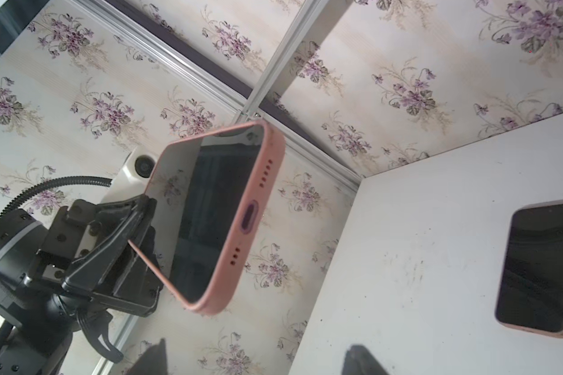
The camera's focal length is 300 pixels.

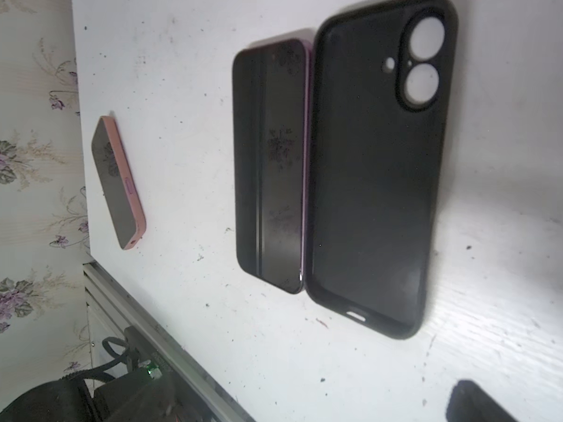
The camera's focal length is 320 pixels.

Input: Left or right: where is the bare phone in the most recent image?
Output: left
